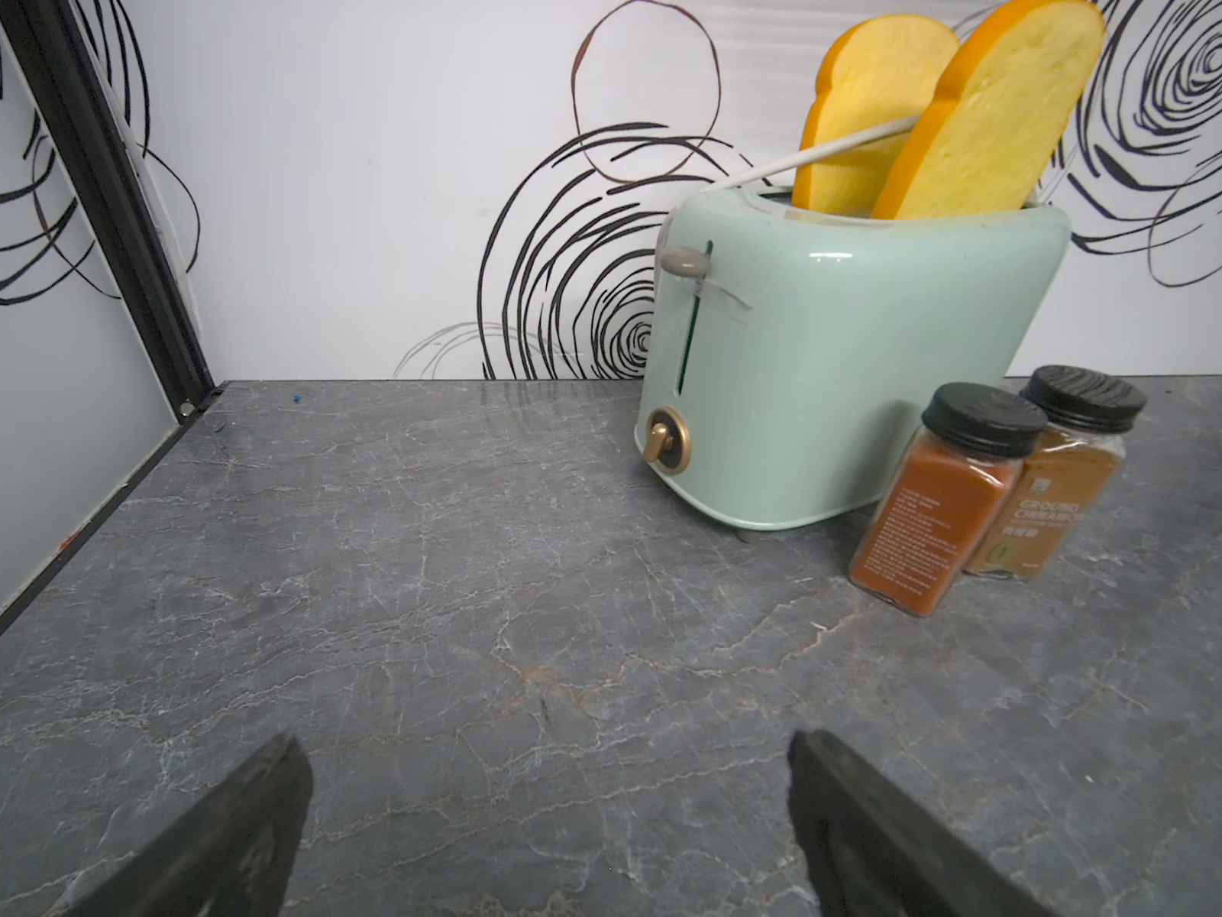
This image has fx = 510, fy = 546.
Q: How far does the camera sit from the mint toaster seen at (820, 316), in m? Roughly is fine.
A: Maybe 0.23 m.
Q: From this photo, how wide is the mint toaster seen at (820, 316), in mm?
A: Around 206 mm, I'd say.
